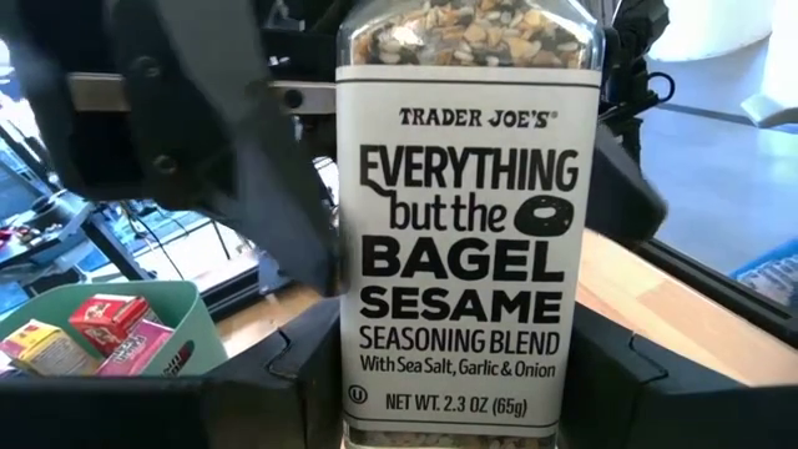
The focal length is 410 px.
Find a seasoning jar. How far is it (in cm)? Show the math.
Pixel: (469, 74)
Edges: (341, 224), (582, 224)
Apparent size = 582 - 341 = 241 px
Physical size ≈ 4.1 cm
Depth = focal length * physical size / apparent size = 410 * 4.1 / 241 = 7.0 cm
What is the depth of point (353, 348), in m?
0.07
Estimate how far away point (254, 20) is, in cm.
9.2
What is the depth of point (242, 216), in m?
0.10
